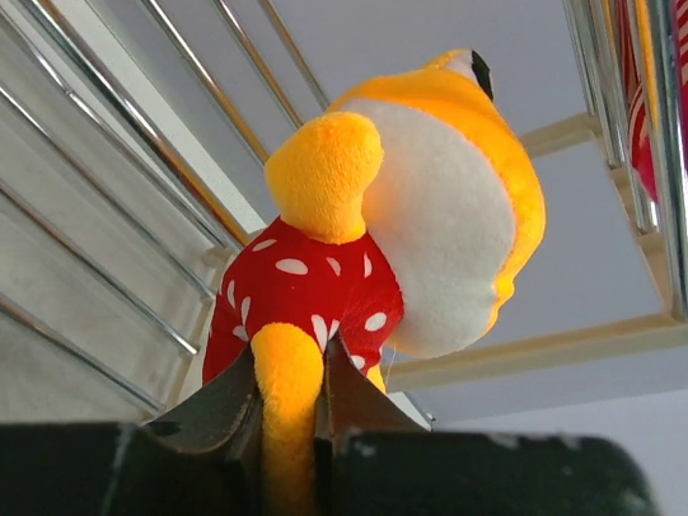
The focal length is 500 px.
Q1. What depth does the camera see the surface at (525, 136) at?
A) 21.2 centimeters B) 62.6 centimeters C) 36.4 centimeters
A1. C

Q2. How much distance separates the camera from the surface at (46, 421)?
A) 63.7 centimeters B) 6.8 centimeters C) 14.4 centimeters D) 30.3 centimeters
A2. D

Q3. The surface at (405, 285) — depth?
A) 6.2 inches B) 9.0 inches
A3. A

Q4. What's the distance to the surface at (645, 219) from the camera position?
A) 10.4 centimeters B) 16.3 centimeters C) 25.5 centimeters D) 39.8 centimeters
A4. C

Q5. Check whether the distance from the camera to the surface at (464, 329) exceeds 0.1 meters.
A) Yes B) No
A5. A

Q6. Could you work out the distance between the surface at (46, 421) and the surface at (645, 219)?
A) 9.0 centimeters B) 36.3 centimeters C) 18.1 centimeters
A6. B

